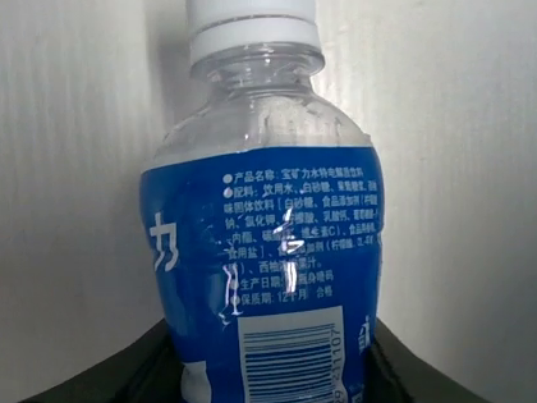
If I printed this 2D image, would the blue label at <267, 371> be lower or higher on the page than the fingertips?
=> Lower.
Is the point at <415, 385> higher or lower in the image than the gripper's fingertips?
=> Lower.
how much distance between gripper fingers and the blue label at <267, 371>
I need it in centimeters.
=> 5.1 centimeters.
